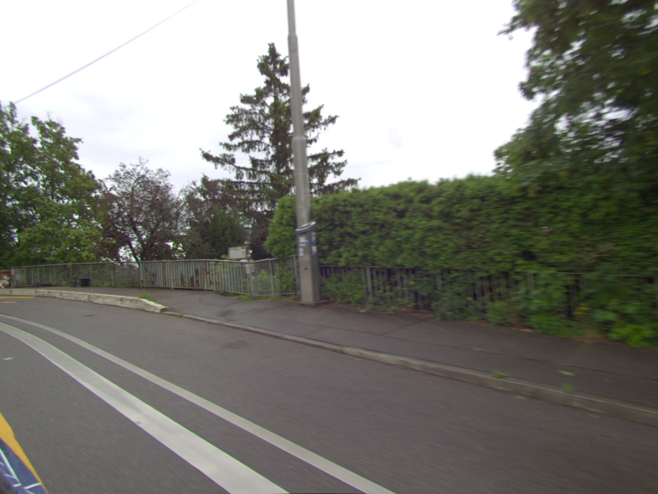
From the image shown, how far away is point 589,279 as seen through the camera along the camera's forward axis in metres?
5.93

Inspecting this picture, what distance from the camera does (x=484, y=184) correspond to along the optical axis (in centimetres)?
691

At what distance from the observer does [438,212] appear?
7.71 m

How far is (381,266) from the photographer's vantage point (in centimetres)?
832

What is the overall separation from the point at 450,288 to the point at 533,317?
4.68 feet

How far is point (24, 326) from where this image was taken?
332 inches

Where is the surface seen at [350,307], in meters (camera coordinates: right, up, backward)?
(0.45, -1.22, -8.53)

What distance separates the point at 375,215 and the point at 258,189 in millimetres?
14952

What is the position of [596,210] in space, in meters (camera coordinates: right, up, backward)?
(3.68, 0.49, -5.69)

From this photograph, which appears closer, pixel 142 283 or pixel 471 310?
pixel 471 310

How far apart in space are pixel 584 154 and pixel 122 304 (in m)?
10.9

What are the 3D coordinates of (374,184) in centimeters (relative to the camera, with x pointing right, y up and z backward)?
(98, 130, -879)

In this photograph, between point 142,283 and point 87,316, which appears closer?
point 87,316

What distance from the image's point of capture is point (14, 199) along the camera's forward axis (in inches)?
906

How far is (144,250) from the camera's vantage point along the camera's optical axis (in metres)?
16.3

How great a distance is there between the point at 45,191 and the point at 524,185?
28.8 m

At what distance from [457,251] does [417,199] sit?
1306 millimetres

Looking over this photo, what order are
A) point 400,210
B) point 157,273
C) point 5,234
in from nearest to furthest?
point 400,210 → point 157,273 → point 5,234

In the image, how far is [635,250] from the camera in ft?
18.1

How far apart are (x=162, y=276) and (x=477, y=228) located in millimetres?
11708

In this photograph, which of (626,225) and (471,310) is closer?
(626,225)

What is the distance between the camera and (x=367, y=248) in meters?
8.49

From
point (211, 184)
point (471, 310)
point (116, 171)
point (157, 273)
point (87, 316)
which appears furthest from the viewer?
point (211, 184)
